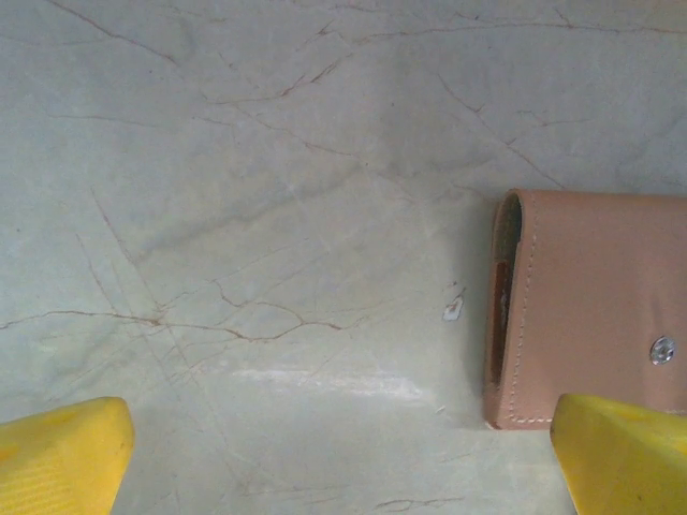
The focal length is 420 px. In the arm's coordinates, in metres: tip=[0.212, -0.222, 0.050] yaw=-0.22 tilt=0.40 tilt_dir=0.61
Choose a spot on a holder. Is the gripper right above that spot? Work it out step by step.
Holder: at (601, 311)
Where the gripper would land: (308, 359)
Error right in the image ≈ 0.085 m
Error up in the image ≈ 0.012 m
Image right, in the arm's axes = (cos(yaw), sin(yaw)) = (cos(-0.22), sin(-0.22)) = (0.976, -0.218)
Image up, in the arm's axes = (-sin(yaw), cos(yaw)) = (0.218, 0.976)
Move = error right * image right + error up * image up = 0.085 * (0.976, -0.218) + 0.012 * (0.218, 0.976) = (0.086, -0.007) m
Goal = tip + move = (0.212, -0.222) + (0.086, -0.007) = (0.298, -0.229) m
Distance to move = sqrt(0.086^2 + (-0.007)^2) = 0.086 m
Lined up (within 0.02 m)? 0.086 >= 0.02, so no
